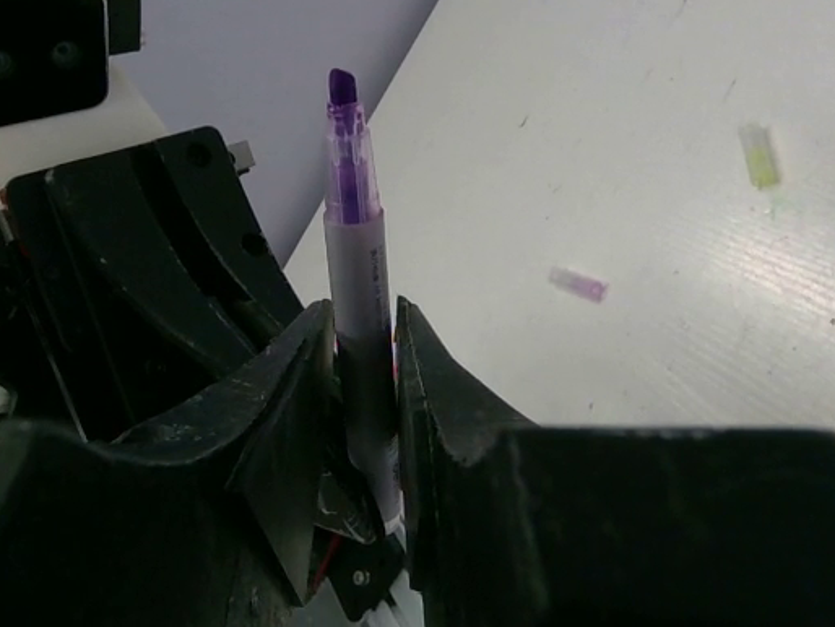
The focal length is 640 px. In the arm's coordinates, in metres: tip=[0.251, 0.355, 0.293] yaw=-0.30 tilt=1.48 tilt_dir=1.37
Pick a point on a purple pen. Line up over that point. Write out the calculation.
Purple pen: at (356, 233)
Where the gripper would land: (804, 481)
Gap right in the image ≈ 0.023 m, ignoring height (the point only appears left of the landing spot because of the viewpoint)
Gap up in the image ≈ 0.004 m
Image right, in the arm's axes = (cos(yaw), sin(yaw)) = (cos(-0.30), sin(-0.30)) = (0.955, -0.296)
Image up, in the arm's axes = (-sin(yaw), cos(yaw)) = (0.296, 0.955)
Move = gap right × image right + gap up × image up = 0.023 × (0.955, -0.296) + 0.004 × (0.296, 0.955) = (0.023, -0.003) m
Target = tip + move = (0.251, 0.355) + (0.023, -0.003) = (0.274, 0.352) m
Distance to move = √(0.023² + (-0.003)²) = 0.023 m
Lined up to begin with (within 0.02 m)? 0.023 ≥ 0.02, so no
